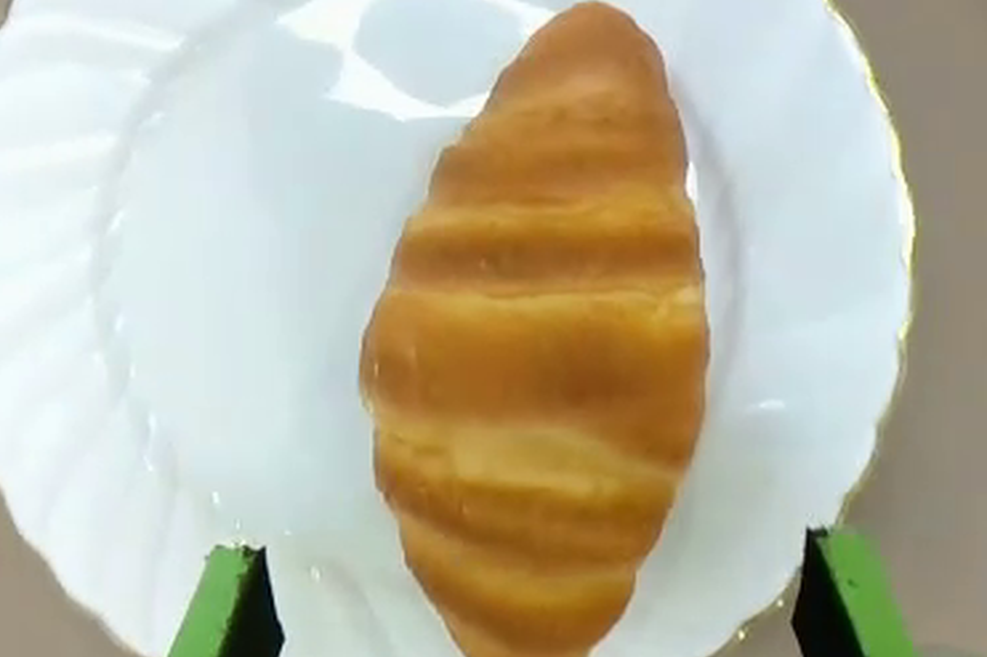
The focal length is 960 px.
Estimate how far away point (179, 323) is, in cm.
21.3
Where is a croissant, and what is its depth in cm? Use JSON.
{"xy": [536, 344], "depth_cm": 16.8}
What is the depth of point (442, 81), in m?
0.204
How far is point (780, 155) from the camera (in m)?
0.201
